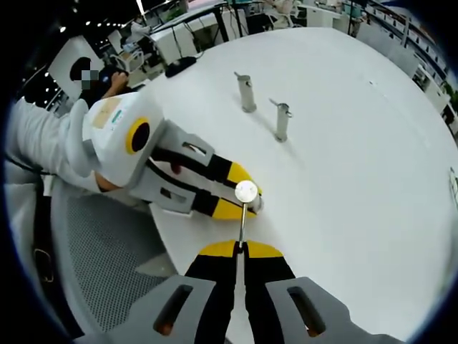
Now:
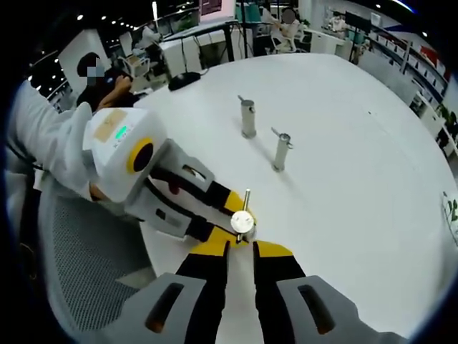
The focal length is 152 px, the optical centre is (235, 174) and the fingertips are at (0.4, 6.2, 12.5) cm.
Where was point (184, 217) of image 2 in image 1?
[189, 192]
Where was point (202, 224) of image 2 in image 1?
[206, 198]
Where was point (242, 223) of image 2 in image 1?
[246, 192]
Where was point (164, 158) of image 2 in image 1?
[163, 138]
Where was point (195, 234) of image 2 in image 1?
[201, 208]
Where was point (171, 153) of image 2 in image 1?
[169, 133]
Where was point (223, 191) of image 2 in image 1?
[225, 163]
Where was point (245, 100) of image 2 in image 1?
[241, 76]
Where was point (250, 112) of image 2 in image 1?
[247, 86]
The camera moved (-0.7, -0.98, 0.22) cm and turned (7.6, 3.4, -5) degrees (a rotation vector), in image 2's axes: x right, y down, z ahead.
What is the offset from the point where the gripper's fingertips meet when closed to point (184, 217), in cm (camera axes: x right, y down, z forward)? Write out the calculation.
Match in image 1: (189, 192)
Lens distortion: small
Corrected for the turn = (189, 192) rotated by (-7.6, -3.4, 5) degrees = (175, 209)
Parallax in x = 175 - 184 = -9 px, too small to triangulate
Depth by eye ≈ 13.1 cm
Right of the camera ≈ -4.7 cm
Down from the camera ≈ 4.0 cm
From the fingertips = (right, down, depth) - fingertips = (-4.7, 4.0, 13.1) - (0.4, 6.2, 12.5) = (-5.1, -2.2, 0.6) cm
Between the fingers? no
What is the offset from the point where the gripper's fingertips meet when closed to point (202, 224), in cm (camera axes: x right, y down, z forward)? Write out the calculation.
Match in image 1: (206, 198)
Lens distortion: small
Corrected for the turn = (206, 198) rotated by (-7.6, -3.4, 5) degrees = (193, 217)
Parallax in x = 193 - 202 = -9 px, too small to triangulate
Depth by eye ≈ 13.5 cm
Right of the camera ≈ -3.2 cm
Down from the camera ≈ 4.7 cm
From the fingertips = (right, down, depth) - fingertips = (-3.2, 4.7, 13.5) - (0.4, 6.2, 12.5) = (-3.6, -1.5, 1.0) cm
Between the fingers? maybe
